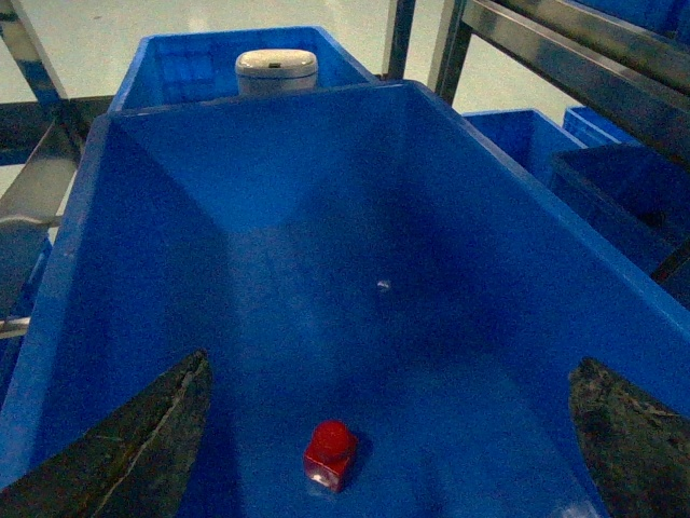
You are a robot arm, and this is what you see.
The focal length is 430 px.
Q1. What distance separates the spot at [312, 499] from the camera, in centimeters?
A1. Close to 32.2 centimeters.

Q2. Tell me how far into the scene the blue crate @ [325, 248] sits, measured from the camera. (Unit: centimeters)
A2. 53.9 centimeters or so.

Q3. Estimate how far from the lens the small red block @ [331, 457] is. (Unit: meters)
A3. That's 0.300 meters.

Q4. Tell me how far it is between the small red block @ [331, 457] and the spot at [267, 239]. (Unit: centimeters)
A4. Roughly 31.6 centimeters in a straight line.

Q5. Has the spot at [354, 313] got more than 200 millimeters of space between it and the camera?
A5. Yep

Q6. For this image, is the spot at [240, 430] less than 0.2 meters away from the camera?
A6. Nope

